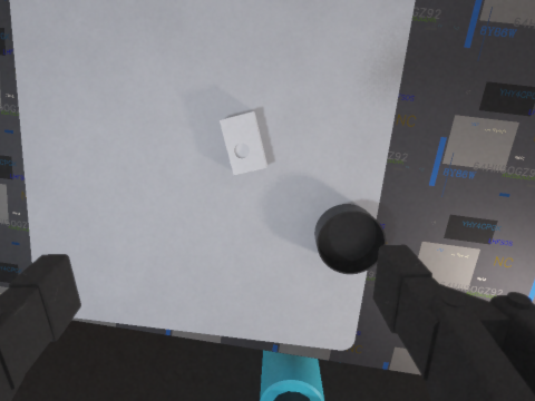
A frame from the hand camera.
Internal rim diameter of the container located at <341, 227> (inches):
2.9 in
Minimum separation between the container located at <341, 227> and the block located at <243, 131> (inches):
3.5 in
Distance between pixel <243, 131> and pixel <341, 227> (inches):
6.5 in
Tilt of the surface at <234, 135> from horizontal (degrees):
0 degrees
